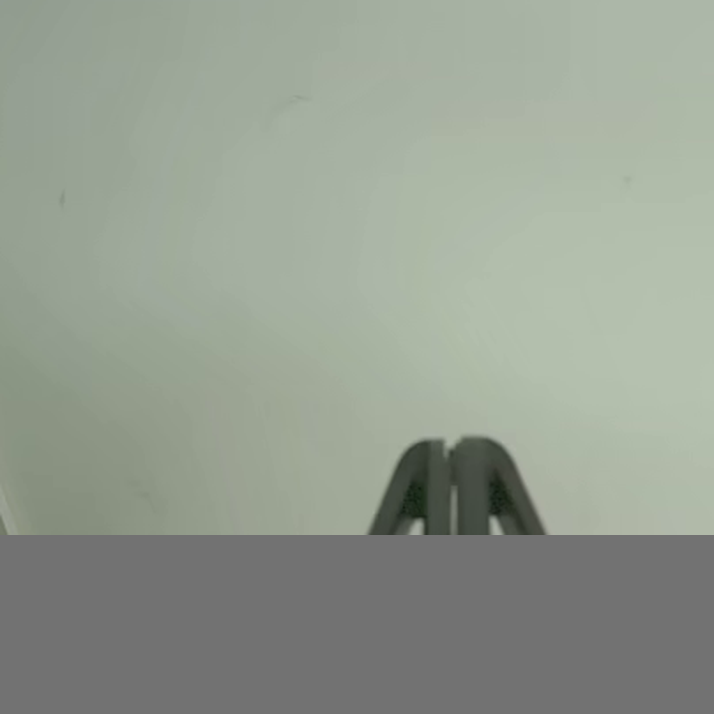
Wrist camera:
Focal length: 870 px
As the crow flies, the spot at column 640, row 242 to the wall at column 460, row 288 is 14 cm.
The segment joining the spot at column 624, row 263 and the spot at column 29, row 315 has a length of 48 cm.
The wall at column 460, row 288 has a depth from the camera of 67 cm.
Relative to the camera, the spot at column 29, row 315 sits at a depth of 72 cm.
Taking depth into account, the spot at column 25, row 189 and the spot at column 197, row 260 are 13 cm apart.
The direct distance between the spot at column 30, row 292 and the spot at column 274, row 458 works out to 24 cm.
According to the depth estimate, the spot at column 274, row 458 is 76 cm from the camera.
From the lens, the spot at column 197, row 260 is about 68 cm away.
